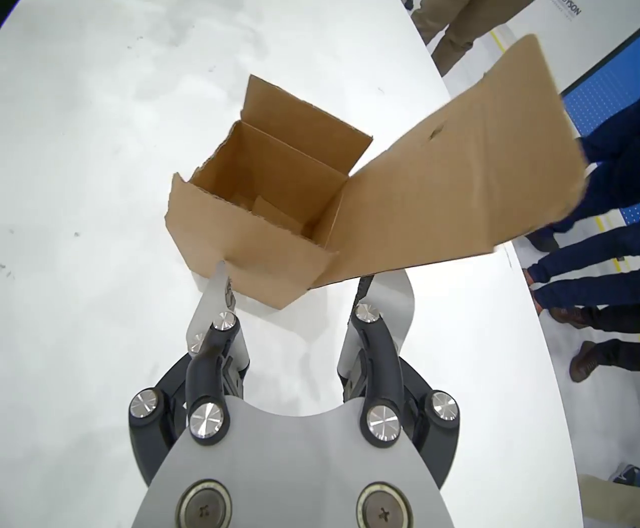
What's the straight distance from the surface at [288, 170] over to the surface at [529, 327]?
approximately 31.7 cm
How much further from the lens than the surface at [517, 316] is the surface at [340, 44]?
approximately 5.8 cm
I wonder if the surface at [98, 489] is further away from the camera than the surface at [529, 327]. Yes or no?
no
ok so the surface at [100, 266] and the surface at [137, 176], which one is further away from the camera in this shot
the surface at [137, 176]
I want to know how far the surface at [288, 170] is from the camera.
approximately 17.5 cm
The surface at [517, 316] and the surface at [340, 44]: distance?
approximately 43.5 cm
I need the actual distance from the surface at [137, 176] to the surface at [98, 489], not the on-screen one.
approximately 22.0 cm
